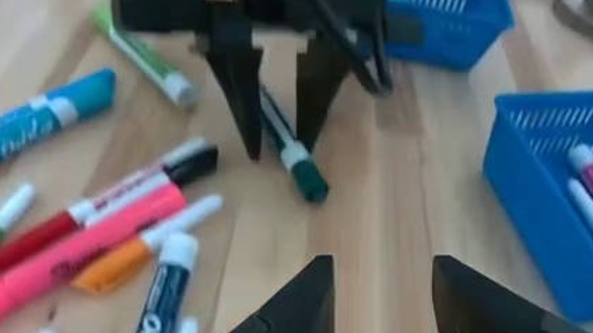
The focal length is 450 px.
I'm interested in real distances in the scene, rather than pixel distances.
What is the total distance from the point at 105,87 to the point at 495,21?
0.291 meters

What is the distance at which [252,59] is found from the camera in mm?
258

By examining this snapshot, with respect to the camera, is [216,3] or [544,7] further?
[544,7]

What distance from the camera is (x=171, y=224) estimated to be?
10.04 inches

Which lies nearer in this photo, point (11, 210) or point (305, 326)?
point (305, 326)

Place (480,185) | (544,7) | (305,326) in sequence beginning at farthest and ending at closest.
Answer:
(544,7) → (480,185) → (305,326)

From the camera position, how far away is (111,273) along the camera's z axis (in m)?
0.235

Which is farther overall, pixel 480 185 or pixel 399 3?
pixel 399 3

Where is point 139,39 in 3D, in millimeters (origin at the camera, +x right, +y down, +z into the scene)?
(-114, -92, 349)

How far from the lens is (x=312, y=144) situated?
30.4cm

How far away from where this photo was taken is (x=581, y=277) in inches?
9.12

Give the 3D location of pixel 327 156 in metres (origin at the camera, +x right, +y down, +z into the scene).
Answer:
(0.022, -0.007, 0.315)

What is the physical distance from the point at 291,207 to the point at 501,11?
9.81 inches

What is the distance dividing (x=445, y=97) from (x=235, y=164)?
187 mm

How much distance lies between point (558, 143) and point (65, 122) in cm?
34.5

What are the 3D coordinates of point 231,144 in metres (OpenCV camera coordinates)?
(-0.043, -0.014, 0.312)

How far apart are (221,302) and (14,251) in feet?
0.345

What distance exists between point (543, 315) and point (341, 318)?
180mm

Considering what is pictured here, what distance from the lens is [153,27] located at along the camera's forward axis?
0.233m

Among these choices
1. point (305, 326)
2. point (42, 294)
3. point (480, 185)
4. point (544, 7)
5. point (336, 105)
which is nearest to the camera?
point (305, 326)

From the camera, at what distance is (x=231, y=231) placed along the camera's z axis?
0.268 m

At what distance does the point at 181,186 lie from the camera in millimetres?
286

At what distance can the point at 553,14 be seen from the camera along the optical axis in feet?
1.611
